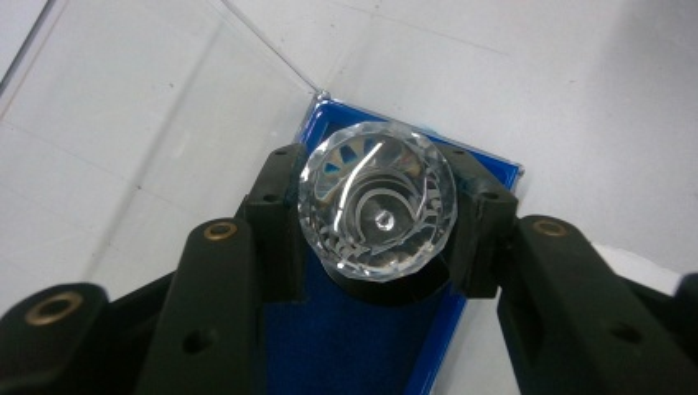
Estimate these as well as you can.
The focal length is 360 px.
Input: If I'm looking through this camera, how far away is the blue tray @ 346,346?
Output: 0.130 m, roughly.
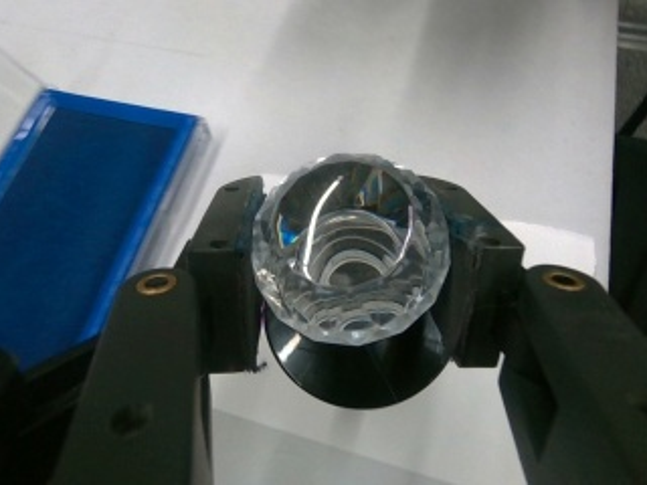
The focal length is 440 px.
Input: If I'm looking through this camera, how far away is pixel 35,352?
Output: 0.164 m, roughly.
